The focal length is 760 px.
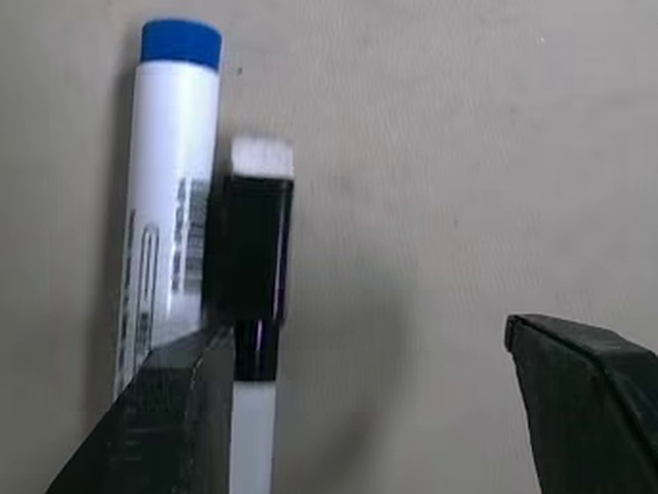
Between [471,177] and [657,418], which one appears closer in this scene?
[657,418]

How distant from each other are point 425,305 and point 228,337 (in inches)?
1.46

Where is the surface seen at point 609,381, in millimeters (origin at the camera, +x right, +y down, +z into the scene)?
(29, 14, 79)

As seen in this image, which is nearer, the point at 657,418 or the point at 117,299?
the point at 657,418

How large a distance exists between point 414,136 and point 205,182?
0.120 ft

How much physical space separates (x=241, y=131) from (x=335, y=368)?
0.043 metres

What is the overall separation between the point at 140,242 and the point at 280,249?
2.2cm

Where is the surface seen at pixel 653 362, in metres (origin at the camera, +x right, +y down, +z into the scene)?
(0.035, 0.012, 0.082)

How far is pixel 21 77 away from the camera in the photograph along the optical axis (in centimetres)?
12.9

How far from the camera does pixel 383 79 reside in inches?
5.15

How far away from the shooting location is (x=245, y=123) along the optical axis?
0.424ft

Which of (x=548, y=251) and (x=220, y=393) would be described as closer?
(x=220, y=393)

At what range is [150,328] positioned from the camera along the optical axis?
11.7 cm

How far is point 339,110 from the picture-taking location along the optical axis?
5.13 inches

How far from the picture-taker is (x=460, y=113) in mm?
131

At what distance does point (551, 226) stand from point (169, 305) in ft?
0.216

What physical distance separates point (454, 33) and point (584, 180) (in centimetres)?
3.4

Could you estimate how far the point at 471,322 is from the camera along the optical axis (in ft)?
0.426

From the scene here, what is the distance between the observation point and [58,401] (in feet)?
0.419

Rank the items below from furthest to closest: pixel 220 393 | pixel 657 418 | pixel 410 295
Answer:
1. pixel 410 295
2. pixel 220 393
3. pixel 657 418

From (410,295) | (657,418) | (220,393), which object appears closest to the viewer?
(657,418)

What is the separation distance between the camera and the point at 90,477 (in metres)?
0.069

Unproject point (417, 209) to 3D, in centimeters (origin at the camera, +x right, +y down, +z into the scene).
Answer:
(1.5, -0.6, 13.0)
